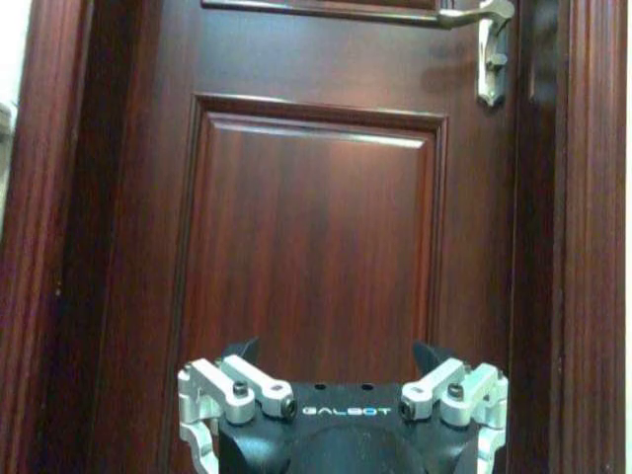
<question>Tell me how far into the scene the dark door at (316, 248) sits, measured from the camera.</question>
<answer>548 mm</answer>
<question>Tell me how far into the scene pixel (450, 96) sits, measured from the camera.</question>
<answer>556 mm</answer>
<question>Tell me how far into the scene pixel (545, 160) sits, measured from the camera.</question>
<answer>469 mm</answer>
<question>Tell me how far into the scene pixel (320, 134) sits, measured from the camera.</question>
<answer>558 mm</answer>
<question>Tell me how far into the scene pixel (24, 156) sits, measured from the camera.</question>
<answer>444 mm</answer>
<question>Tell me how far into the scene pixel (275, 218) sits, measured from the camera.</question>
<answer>552 mm</answer>
